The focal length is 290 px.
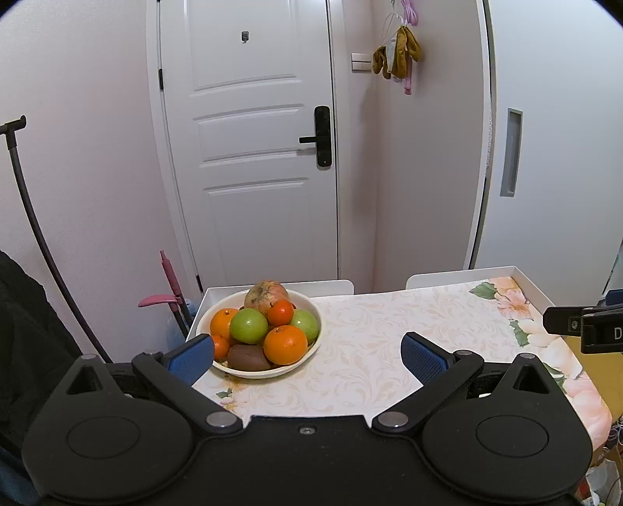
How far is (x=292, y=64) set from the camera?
3.296 ft

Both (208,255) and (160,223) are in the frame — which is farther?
(208,255)

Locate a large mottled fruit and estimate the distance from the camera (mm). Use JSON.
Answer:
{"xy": [267, 295], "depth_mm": 420}

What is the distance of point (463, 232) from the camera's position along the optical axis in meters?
0.60

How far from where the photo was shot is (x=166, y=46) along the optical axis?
896 millimetres

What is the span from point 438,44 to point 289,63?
2.349ft

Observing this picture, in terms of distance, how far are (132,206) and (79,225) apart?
33.4cm

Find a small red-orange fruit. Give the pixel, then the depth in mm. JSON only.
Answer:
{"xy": [280, 312], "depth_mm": 389}

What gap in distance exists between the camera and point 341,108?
1.11 metres

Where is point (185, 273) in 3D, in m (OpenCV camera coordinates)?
(-0.653, 0.020, 1.460)

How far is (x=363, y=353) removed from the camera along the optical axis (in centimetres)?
41.8

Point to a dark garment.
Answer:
(23, 350)

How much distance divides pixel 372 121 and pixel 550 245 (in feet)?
2.93

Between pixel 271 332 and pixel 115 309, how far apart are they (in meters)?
0.75

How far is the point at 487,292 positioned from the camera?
0.52 m

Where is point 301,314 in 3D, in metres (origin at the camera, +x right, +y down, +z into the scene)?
(-0.009, 0.065, 0.419)

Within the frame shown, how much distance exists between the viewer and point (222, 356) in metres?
0.38

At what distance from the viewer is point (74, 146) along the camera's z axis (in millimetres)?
585

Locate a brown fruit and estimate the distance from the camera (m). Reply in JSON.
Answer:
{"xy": [247, 357], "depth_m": 0.368}

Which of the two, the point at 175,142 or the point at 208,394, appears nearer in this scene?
the point at 208,394

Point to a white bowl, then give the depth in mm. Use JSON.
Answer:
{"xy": [312, 350], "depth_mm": 384}

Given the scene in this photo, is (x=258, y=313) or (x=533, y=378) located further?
(x=258, y=313)
